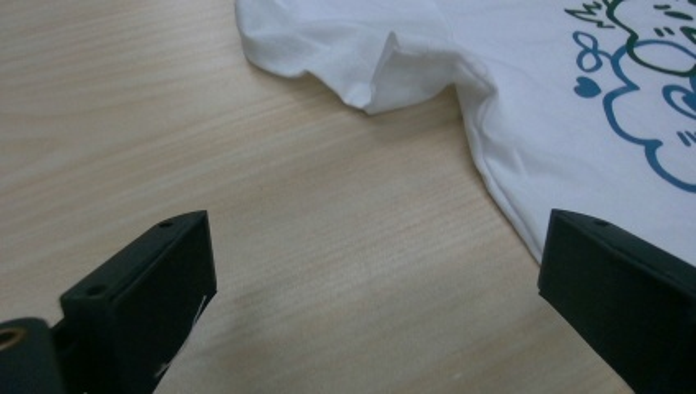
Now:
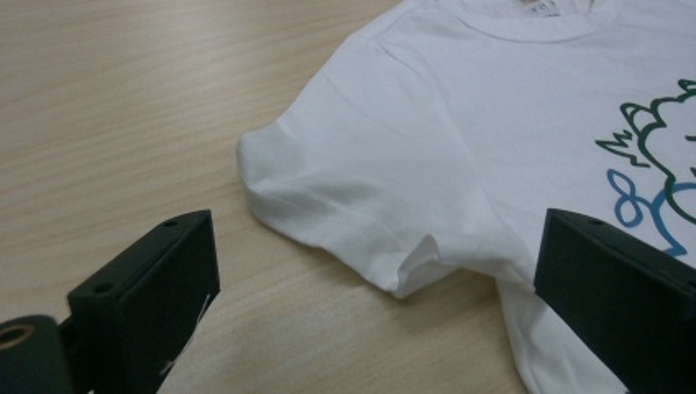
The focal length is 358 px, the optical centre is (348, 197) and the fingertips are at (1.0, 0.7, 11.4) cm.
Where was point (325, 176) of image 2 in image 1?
[312, 25]
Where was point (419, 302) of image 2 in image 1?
[391, 123]
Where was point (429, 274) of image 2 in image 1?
[396, 89]
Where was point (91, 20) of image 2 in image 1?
out of view
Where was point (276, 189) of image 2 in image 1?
[269, 33]
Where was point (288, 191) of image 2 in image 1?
[278, 34]
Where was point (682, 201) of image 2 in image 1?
[642, 52]
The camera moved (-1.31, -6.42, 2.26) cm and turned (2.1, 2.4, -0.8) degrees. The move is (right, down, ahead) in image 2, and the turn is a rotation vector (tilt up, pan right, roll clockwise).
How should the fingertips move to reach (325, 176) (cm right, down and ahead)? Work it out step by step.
Match in image 1: (312, 25)
Lens distortion: small
With the camera's turn undone = (312, 25) rotated by (-2.1, -2.4, 0.8) degrees = (300, 40)
Disparity in y = 40 − 176 = -136 px
Pixels from centre = 40 − 197 = -157 px
Depth = (focal length × move down − pixels from centre × move ahead) ÷ disparity = (358 × (-6.42) − (-157) × 2.26) ÷ (-136) = (-2298.36 − (-354.82)) ÷ (-136) = -1943.54 ÷ (-136) = 14.3 cm
Right of the camera = (x − centre x) × depth ÷ focal length = (325 − 348) × 14.3 ÷ 358 = -0.9 cm
Down from the camera = (y − centre y) × depth ÷ focal length = (176 − 197) × 14.3 ÷ 358 = -0.8 cm
Offset = (right, down, depth) − fingertips = (-0.9, -0.8, 14.3) − (1.0, 0.7, 11.4) = (-1.9, -1.5, 2.9) cm
Is that point where the fingertips would close? no
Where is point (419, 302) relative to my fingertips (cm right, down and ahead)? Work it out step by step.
Match in image 1: (391, 123)
Lens distortion: small
With the camera's turn undone = (391, 123) rotated by (-2.1, -2.4, 0.8) degrees = (377, 137)
Disparity in y = 137 − 302 = -165 px
Pixels from centre = 137 − 197 = -60 px
Depth = (focal length × move down − pixels from centre × move ahead) ÷ disparity = (358 × (-6.42) − (-60) × 2.26) ÷ (-165) = (-2298.36 − (-135.6)) ÷ (-165) = -2162.76 ÷ (-165) = 13.1 cm
Right of the camera = (x − centre x) × depth ÷ focal length = (419 − 348) × 13.1 ÷ 358 = 2.6 cm
Down from the camera = (y − centre y) × depth ÷ focal length = (302 − 197) × 13.1 ÷ 358 = 3.8 cm
Offset = (right, down, depth) − fingertips = (2.6, 3.8, 13.1) − (1.0, 0.7, 11.4) = (1.6, 3.1, 1.7) cm
Is that point where the fingertips would close? no
